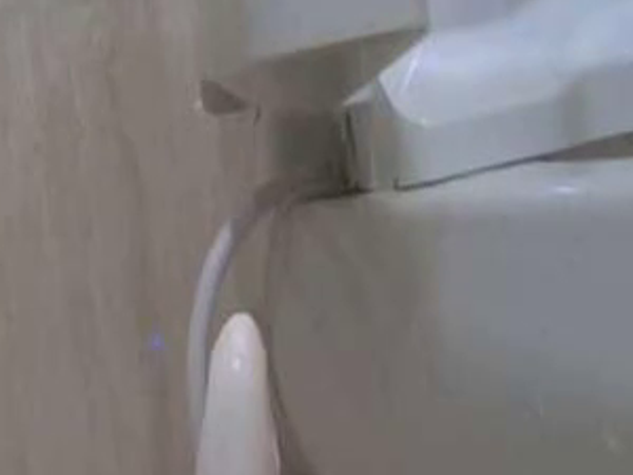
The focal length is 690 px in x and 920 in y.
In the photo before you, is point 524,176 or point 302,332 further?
point 302,332

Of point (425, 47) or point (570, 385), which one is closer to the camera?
point (570, 385)

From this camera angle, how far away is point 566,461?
0.265 m

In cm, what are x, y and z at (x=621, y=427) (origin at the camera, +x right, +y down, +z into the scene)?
(10.1, 4.8, 24.3)

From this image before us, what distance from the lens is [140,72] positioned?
25.69 inches

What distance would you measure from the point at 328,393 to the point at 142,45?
347mm

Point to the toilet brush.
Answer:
(237,463)

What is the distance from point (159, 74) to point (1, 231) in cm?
18.8

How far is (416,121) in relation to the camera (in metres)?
0.378

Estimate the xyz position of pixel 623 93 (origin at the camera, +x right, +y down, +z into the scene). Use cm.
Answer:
(16.6, -5.8, 41.4)

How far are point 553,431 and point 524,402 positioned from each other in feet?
0.049

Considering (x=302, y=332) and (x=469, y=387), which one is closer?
(x=469, y=387)

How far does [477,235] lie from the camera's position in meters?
0.296

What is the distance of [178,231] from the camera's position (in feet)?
2.139

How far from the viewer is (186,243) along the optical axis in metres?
0.655

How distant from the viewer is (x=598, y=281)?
247 mm

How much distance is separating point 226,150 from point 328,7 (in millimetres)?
445

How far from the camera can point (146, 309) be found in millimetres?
643
